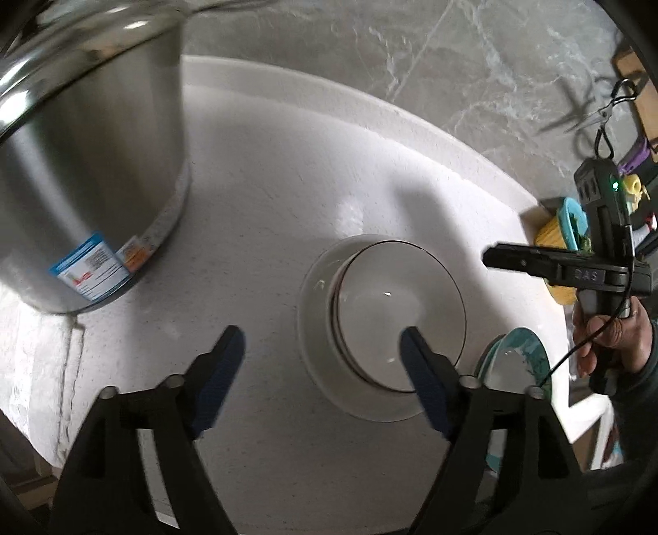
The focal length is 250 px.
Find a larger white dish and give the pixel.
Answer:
(315, 329)

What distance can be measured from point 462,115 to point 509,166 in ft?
0.543

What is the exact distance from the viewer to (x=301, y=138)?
320 millimetres

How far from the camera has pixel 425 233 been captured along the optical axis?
1.047 feet

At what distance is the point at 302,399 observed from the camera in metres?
0.196

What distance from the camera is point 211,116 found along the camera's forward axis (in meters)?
0.292

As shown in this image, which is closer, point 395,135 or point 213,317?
point 213,317

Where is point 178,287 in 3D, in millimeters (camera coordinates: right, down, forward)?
(-128, 18, 200)

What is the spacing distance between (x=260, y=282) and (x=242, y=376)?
0.282ft

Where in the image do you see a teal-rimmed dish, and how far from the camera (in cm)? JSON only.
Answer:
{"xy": [518, 362], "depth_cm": 26.7}

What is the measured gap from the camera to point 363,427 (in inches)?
7.88

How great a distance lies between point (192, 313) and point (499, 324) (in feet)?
1.292

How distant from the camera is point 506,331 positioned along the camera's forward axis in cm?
30.5

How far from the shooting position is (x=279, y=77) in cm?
31.6

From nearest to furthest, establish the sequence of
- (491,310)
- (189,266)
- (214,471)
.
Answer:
1. (214,471)
2. (189,266)
3. (491,310)

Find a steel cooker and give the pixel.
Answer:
[82, 185]

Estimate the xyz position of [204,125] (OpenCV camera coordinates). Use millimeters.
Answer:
(-164, -195, 282)

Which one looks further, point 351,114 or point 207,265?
point 351,114

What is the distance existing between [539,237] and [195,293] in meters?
0.717

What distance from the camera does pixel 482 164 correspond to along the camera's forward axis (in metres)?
0.405
